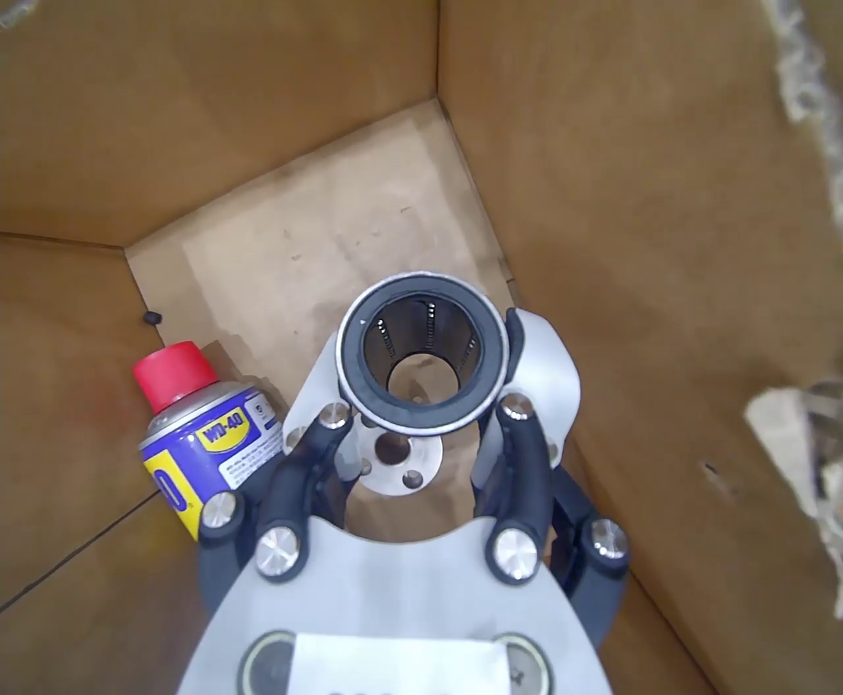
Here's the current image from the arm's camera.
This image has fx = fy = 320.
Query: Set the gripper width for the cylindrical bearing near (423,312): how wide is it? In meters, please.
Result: 0.049 metres
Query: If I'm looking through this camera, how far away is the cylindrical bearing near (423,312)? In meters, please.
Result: 0.106 metres
